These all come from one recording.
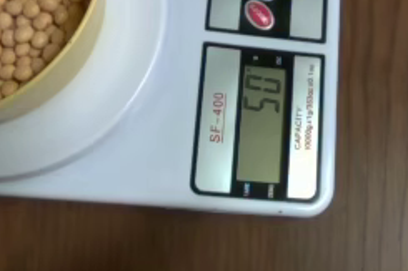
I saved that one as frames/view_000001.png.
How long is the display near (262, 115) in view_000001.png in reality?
Around 5.2 cm
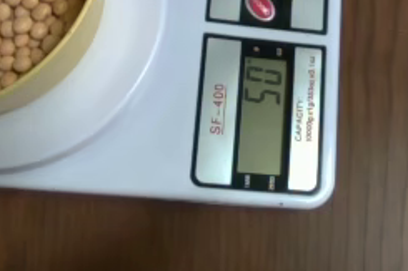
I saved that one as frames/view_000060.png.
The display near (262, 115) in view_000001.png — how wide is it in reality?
Around 1.9 cm
